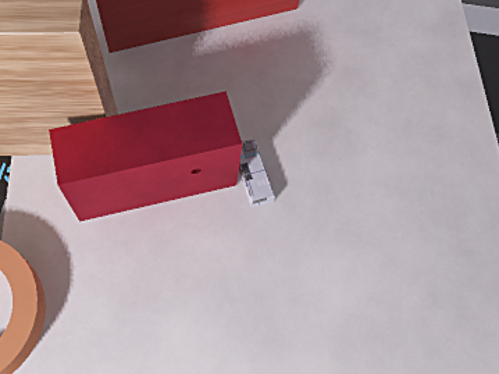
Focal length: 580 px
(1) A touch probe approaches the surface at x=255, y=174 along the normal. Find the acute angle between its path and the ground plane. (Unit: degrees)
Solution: 90°
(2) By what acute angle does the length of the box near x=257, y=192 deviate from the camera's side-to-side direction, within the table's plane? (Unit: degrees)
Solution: 73°
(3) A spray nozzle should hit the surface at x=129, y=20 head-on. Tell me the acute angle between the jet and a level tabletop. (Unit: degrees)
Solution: 0°
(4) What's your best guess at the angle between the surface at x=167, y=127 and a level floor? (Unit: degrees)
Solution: 0°
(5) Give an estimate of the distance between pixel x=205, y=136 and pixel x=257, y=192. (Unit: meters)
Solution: 0.08 m
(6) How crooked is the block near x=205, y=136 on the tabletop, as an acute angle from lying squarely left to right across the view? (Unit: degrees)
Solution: 16°
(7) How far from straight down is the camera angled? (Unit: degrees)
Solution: 23°
